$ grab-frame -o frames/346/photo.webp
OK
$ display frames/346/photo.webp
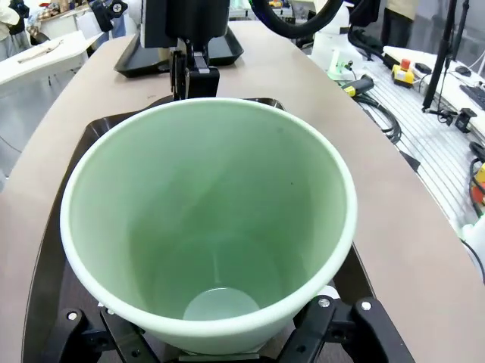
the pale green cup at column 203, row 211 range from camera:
147mm
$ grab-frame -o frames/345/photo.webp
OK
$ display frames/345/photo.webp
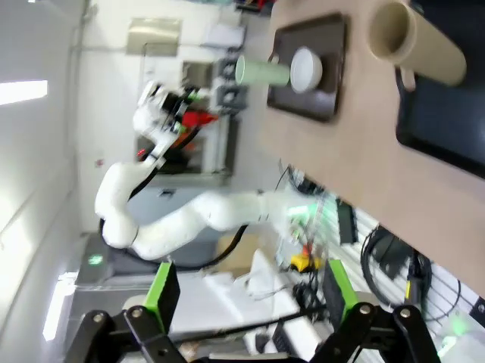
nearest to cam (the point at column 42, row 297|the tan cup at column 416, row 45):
the tan cup at column 416, row 45
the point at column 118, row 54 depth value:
3385mm
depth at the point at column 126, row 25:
3257mm
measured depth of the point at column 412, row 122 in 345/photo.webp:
415mm
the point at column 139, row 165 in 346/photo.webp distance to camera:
116mm
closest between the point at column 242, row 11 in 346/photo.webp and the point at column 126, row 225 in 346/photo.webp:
the point at column 126, row 225 in 346/photo.webp
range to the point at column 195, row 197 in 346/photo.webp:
141mm
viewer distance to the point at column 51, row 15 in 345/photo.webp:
2169mm
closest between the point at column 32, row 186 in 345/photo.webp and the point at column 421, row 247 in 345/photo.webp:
the point at column 421, row 247 in 345/photo.webp
